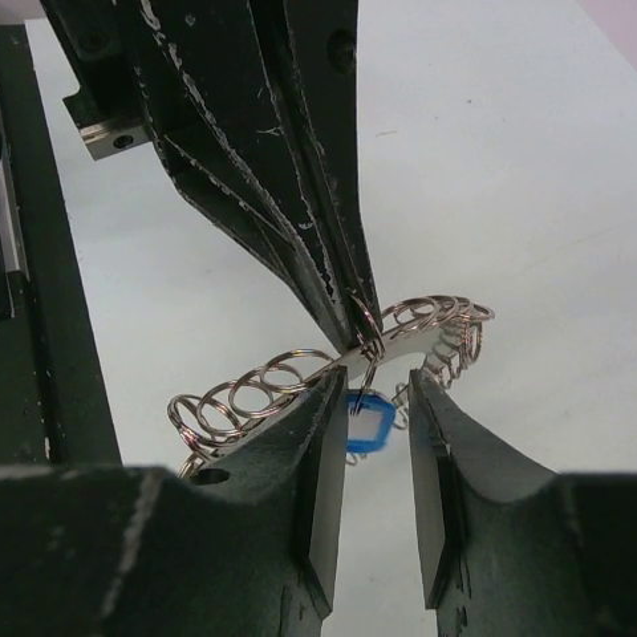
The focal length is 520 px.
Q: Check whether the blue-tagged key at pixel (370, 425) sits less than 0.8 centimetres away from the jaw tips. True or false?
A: False.
